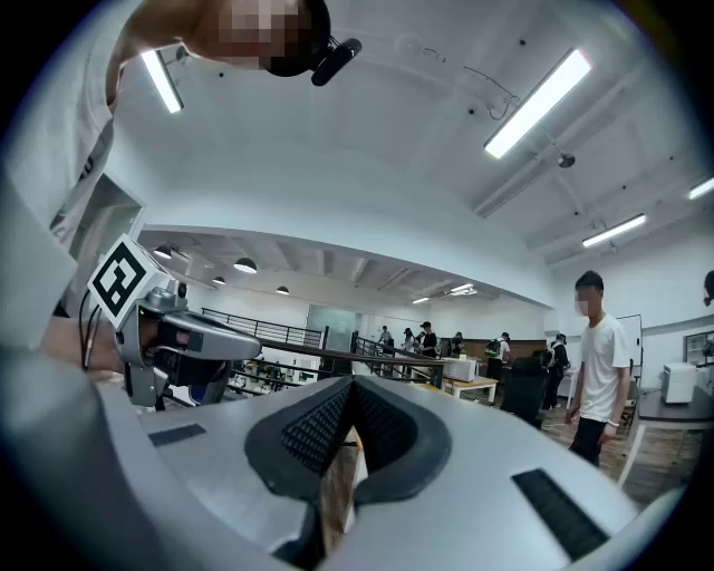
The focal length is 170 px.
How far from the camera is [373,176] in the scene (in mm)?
2048

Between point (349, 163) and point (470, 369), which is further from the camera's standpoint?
point (349, 163)

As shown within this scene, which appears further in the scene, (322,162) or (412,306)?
(412,306)

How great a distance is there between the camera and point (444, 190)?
7.592 ft

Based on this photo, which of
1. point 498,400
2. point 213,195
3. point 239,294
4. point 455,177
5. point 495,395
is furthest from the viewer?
point 239,294

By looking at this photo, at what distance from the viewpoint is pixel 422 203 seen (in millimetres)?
2156

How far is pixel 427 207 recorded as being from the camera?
216.6cm

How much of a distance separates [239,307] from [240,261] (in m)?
3.390

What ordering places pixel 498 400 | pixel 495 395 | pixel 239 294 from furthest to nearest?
1. pixel 239 294
2. pixel 495 395
3. pixel 498 400

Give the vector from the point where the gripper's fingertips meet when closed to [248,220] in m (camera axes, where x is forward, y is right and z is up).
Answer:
(1.533, -1.226, 0.868)

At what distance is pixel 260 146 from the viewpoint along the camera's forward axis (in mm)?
1784

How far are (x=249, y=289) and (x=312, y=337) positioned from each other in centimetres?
296.4

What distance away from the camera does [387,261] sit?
201.0 centimetres

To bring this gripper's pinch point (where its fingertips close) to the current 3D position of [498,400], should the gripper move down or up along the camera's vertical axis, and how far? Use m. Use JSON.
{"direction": "down", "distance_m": 2.340}

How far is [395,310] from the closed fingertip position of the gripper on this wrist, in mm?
6314

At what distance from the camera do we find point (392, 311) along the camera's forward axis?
6181 mm

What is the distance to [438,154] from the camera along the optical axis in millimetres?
1784

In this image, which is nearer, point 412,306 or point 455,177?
point 455,177

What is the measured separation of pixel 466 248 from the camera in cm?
219.3

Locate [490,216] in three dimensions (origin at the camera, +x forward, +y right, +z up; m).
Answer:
(2.444, 2.442, 1.368)

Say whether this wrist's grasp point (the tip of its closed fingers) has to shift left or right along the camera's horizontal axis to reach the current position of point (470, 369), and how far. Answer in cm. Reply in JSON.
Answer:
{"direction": "right", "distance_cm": 141.3}

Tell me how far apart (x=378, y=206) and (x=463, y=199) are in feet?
5.427

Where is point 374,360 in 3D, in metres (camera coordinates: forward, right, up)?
(1.696, 0.188, -0.730)

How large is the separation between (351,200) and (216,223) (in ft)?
5.441

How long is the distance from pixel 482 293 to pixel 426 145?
468.1cm

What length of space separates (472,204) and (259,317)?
6.802 metres

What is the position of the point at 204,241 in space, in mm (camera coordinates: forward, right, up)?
(4412, -5122, 1701)
